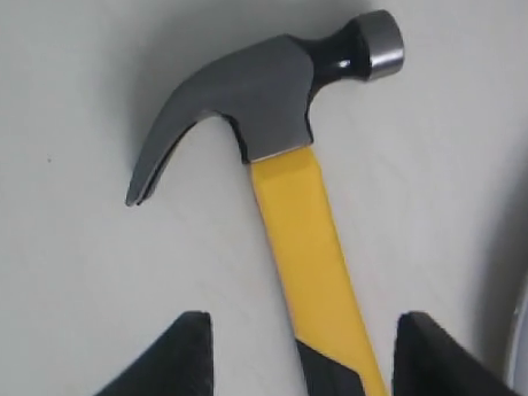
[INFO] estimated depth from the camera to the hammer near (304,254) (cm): 19.9
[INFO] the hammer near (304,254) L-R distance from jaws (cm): 0.2 right
